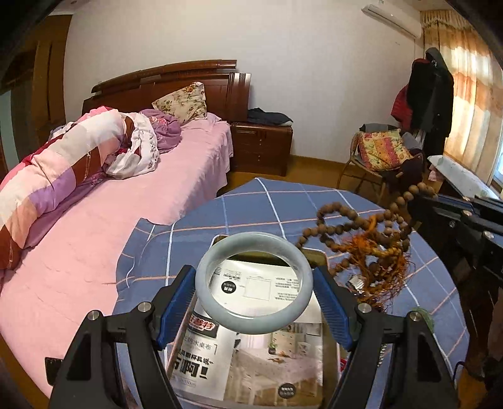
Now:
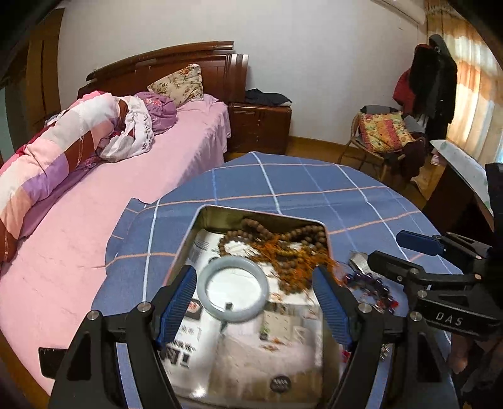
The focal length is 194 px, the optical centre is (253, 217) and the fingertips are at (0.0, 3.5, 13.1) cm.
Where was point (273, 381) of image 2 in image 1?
[280, 389]
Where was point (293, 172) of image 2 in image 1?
[297, 199]
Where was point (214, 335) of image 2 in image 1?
[229, 350]
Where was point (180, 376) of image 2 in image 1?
[199, 385]
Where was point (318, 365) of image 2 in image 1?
[319, 374]
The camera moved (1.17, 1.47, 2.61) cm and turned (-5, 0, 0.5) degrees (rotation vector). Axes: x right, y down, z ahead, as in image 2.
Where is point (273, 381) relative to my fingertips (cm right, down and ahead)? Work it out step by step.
Match in image 1: (280, 389)
Lens distortion: too large to triangulate
Depth by eye ≈ 12.2 cm
Right of the camera ≈ 1.7 cm
Down from the camera ≈ 14.2 cm
Offset = (right, down, depth) - fingertips = (1.7, 14.2, 12.2) - (0.0, 3.5, 13.1) = (1.7, 10.7, -0.9) cm
Between the fingers? no
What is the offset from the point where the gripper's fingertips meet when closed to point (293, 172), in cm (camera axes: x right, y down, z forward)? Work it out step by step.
Match in image 1: (297, 199)
Lens distortion: small
Corrected for the turn = (297, 199) rotated by (5, 0, -0.5) degrees = (297, 181)
Shift in y = 181 - 172 = 9 px, too small to triangulate
Depth by eye ≈ 35.8 cm
Right of the camera ≈ 7.6 cm
Down from the camera ≈ -8.6 cm
Offset = (right, down, depth) - fingertips = (7.6, -8.6, 35.8) - (0.0, 3.5, 13.1) = (7.6, -12.1, 22.7) cm
Between the fingers? no
